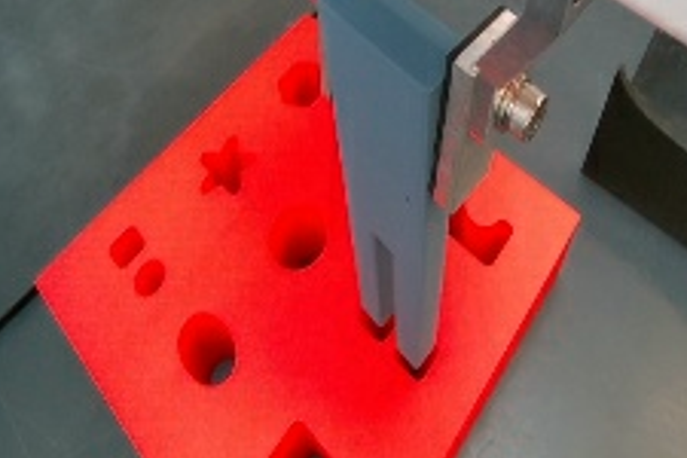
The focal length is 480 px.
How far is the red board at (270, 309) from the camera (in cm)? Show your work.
Real span ≈ 23.1 cm
Edges: (119, 199), (457, 445)
Span in pixels = √((457 - 119)² + (445 - 199)²) = 418 px
Distance from the camera = focal length × real span / span in pixels = 480 × 23.1 / 418 = 26.5 cm
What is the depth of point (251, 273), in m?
0.273
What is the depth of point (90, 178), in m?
0.341
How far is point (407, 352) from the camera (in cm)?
21.9
